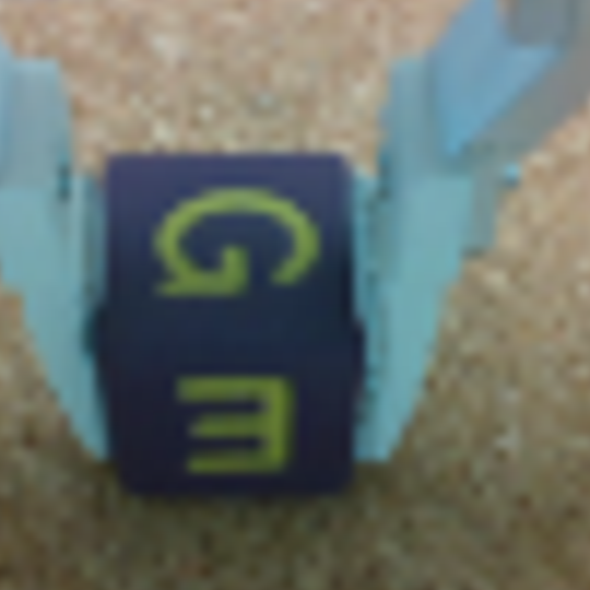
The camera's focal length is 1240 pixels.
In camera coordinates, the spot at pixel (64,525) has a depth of 7.0 inches.
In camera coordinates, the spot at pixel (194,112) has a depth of 9.2 inches.
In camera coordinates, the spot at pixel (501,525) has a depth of 7.3 inches.
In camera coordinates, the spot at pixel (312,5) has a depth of 10.0 inches.
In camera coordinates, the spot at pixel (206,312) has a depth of 6.3 inches.
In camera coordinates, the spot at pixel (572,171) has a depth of 9.2 inches.
